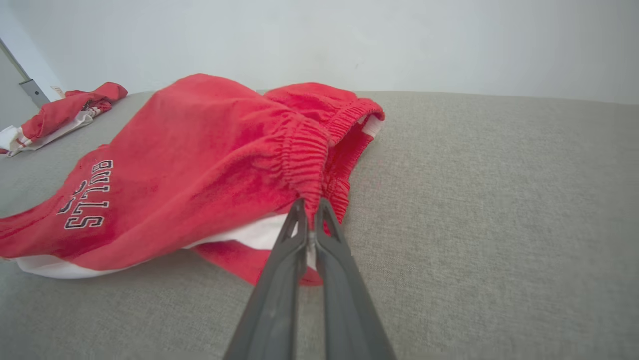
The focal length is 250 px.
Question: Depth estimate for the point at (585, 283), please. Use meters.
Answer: 0.136 meters

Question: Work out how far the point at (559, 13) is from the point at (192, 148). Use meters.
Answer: 0.577 meters

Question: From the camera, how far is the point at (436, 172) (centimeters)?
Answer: 21.3 centimeters

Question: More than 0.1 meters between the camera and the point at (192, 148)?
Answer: yep

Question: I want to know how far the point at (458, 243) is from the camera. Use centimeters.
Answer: 16.4 centimeters

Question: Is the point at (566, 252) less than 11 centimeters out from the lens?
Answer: nope

